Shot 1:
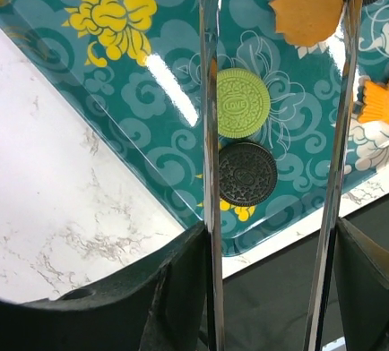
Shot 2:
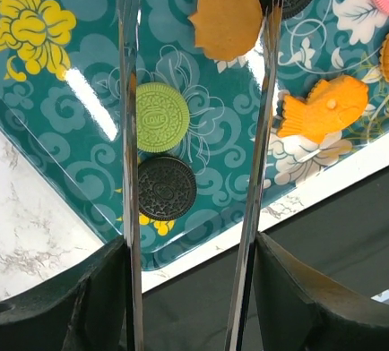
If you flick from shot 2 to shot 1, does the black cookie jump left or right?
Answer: right
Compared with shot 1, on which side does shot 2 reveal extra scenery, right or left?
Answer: right
